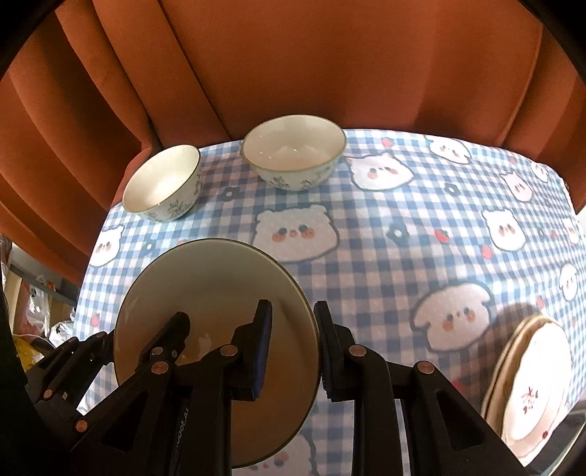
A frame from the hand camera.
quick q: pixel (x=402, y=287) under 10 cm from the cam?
No
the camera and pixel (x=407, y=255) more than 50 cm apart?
No
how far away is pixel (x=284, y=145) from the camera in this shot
28.1 cm
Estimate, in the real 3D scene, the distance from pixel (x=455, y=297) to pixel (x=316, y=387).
21.0 cm
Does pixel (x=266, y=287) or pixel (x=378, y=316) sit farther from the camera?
Pixel (x=378, y=316)
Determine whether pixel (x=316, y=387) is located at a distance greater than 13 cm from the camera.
No
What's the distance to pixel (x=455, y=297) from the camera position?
20.0 cm
